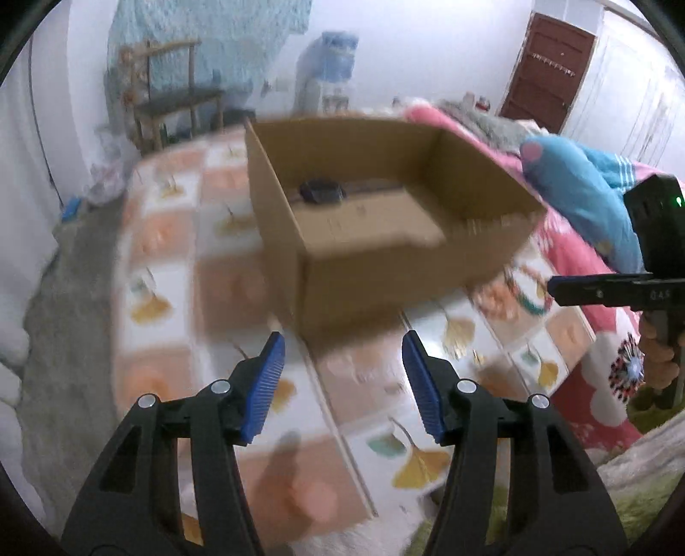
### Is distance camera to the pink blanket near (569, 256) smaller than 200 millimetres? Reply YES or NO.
NO

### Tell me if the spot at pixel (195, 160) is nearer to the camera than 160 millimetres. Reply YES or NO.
NO

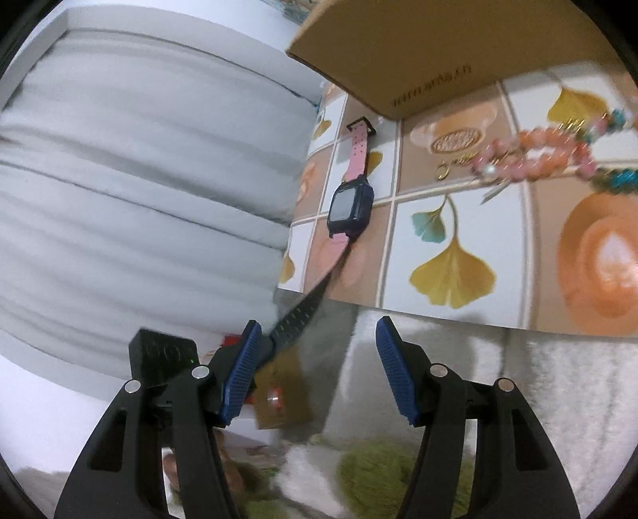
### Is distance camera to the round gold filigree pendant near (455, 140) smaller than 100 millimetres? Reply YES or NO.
NO

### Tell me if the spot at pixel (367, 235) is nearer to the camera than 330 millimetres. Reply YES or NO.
YES

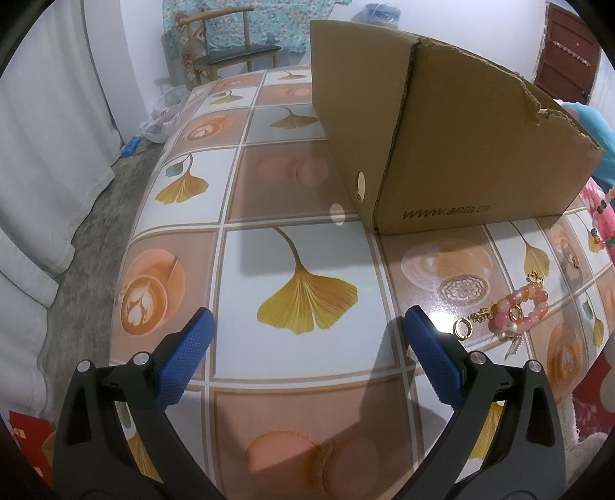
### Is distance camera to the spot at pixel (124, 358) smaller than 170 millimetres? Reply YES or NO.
YES

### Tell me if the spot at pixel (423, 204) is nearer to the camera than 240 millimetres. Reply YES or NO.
YES

